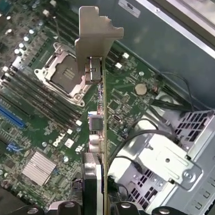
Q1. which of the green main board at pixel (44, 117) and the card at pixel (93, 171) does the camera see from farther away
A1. green main board

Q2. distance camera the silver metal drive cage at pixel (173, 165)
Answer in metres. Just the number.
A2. 0.297

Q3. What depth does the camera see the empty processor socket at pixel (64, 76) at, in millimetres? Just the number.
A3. 370

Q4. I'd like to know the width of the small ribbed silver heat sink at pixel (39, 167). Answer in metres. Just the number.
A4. 0.043

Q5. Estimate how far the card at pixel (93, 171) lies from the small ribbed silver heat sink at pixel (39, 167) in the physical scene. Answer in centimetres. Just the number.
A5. 24.5

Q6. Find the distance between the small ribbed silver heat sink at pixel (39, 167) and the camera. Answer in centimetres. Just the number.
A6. 36.6

